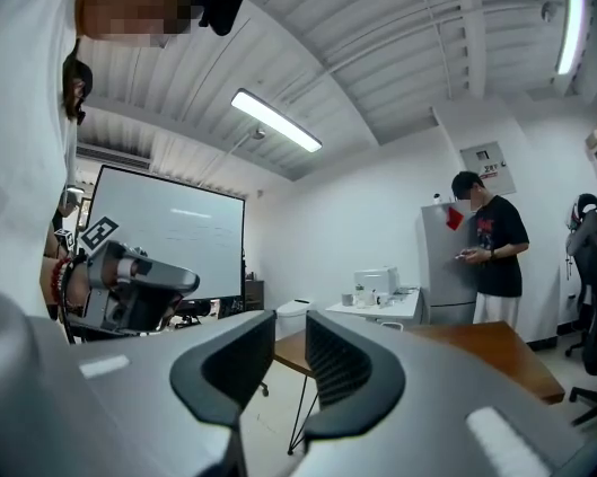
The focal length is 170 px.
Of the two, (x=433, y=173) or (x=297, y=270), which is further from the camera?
(x=297, y=270)

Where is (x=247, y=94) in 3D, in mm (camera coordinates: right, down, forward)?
(-442, -1294, 1194)

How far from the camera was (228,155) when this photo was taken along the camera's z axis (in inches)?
91.13

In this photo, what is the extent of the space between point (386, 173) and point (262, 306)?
11.534 feet

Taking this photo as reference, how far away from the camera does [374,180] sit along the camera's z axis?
2260 mm

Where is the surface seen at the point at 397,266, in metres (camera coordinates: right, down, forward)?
(1.217, 0.353, 1.936)

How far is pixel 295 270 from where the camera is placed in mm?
3148

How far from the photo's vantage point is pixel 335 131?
2215 mm

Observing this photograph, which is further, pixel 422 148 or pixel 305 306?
pixel 305 306

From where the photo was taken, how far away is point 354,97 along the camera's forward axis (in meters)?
1.639

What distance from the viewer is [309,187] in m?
3.115

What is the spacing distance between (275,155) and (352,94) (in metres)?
1.630

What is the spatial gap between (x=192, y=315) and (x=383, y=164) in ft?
11.878

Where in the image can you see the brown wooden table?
(494, 349)

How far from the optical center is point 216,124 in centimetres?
194.0

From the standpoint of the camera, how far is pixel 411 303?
1102mm

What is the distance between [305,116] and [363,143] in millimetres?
1053

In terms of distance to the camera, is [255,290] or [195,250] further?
[255,290]
